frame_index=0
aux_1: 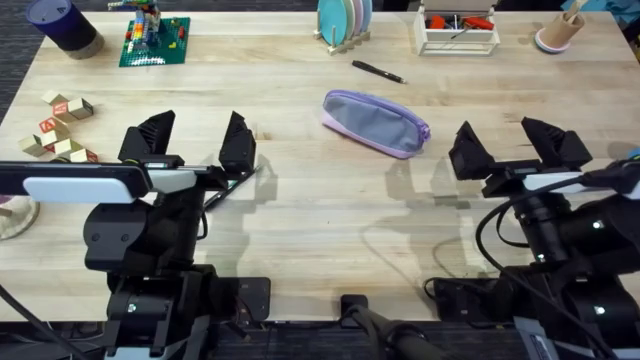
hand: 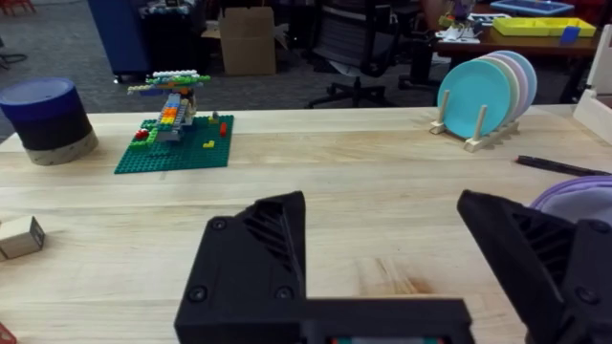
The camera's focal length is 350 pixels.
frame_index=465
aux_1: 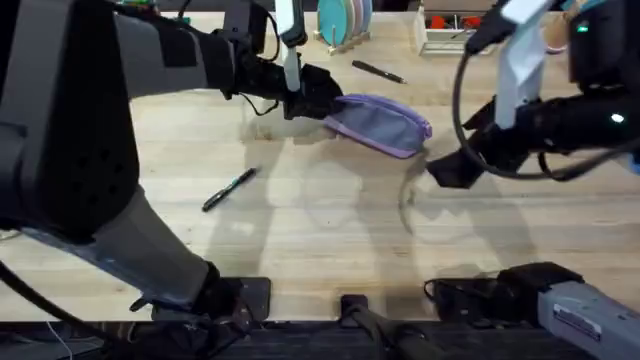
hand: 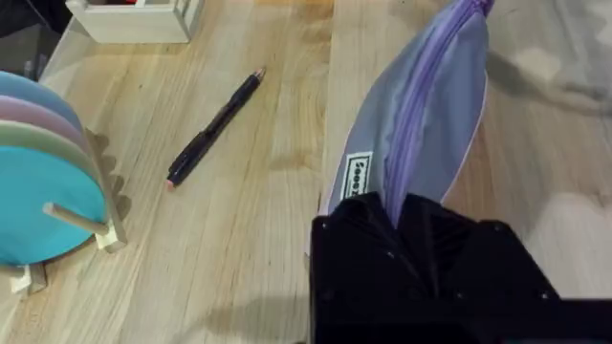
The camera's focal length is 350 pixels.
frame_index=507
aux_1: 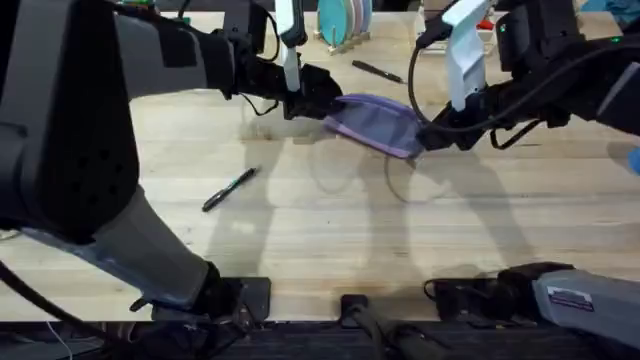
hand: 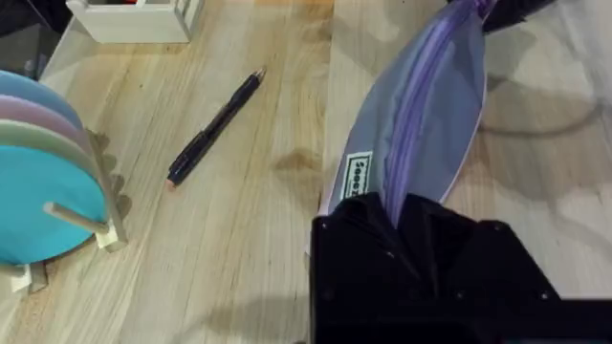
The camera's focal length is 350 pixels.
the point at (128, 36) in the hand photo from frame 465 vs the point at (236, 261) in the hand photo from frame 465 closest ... The point at (236, 261) in the hand photo from frame 465.
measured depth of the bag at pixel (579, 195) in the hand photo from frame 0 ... 33 cm.
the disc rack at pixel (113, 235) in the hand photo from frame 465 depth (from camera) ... 27 cm.
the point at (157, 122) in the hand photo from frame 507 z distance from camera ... 34 cm.
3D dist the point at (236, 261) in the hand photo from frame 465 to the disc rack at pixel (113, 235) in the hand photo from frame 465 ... 10 cm.
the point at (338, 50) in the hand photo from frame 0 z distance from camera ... 219 cm.
